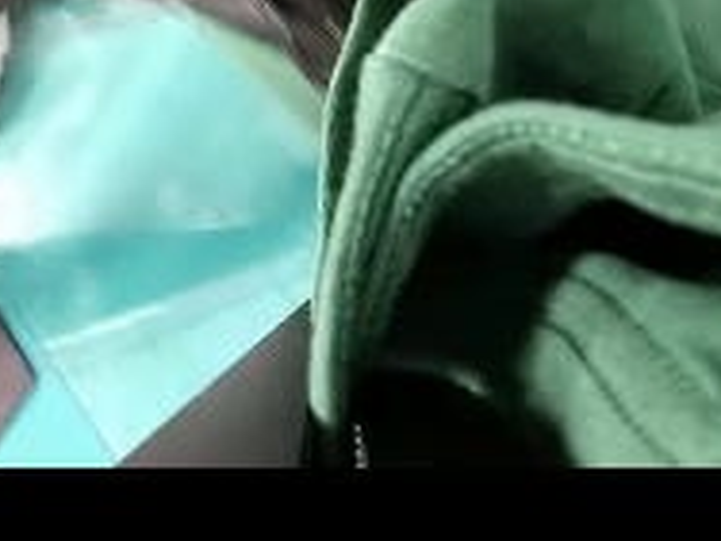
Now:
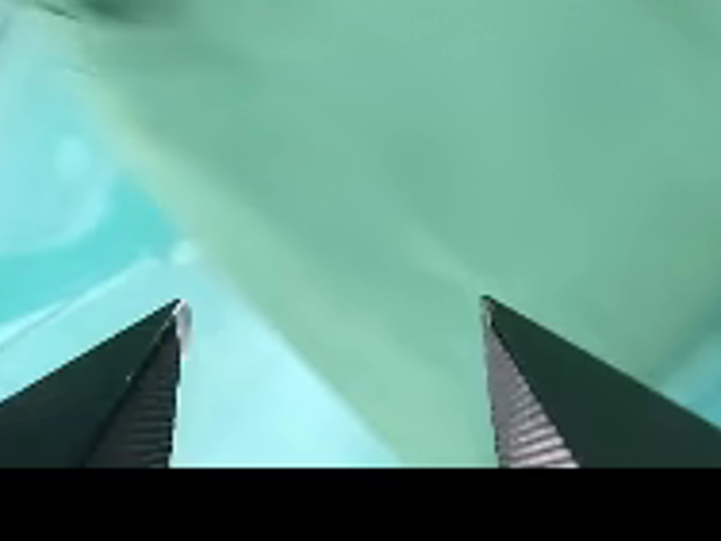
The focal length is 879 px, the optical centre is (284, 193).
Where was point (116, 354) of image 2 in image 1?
on the gripper
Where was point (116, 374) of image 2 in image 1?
on the gripper
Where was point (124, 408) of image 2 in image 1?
on the gripper
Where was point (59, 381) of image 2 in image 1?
on the gripper
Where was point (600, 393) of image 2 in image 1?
on the gripper
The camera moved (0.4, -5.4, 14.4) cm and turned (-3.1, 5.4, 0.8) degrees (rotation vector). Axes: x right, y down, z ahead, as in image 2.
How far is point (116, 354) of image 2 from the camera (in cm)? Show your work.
In image 1: it moves with the camera, so can't triangulate
Depth by eye: about 14.1 cm
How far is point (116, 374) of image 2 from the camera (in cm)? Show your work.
In image 1: it moves with the camera, so can't triangulate
Depth by eye: about 13.3 cm
